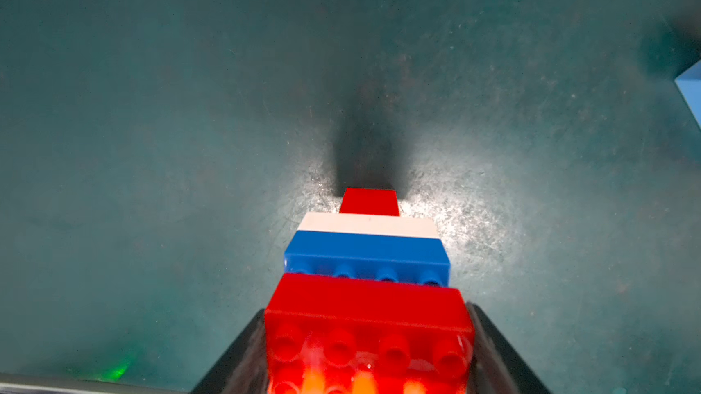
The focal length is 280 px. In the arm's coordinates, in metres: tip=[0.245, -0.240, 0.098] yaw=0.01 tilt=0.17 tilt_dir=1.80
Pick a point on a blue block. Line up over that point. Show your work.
Blue block: at (401, 259)
Where the gripper would land: (364, 329)
Offset right in the picture ~ 0.013 m
Offset up in the picture ~ 0.020 m
Picture right, in the arm's axes = (cos(yaw), sin(yaw)) = (cos(0.01), sin(0.01)) = (1.000, 0.010)
Picture up, in the arm's axes = (-sin(yaw), cos(yaw)) = (-0.010, 1.000)
Move = offset right * picture right + offset up * picture up = 0.013 * (1.000, 0.010) + 0.020 * (-0.010, 1.000) = (0.013, 0.020) m
Target = tip + move = (0.245, -0.240) + (0.013, 0.020) = (0.258, -0.220) m
Distance to move = sqrt(0.013**2 + 0.020**2) = 0.024 m
Lined up before moving (within 0.02 m)? 0.024 >= 0.02, so no
